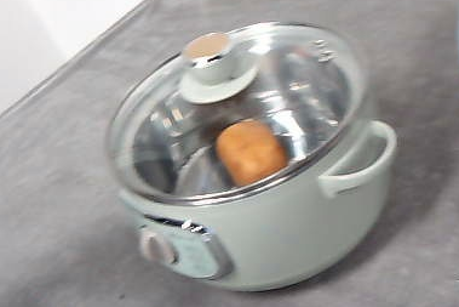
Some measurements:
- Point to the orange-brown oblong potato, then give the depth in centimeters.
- x=251, y=153, 49.3 cm
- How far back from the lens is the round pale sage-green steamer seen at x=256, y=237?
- Approx. 42.6 cm.
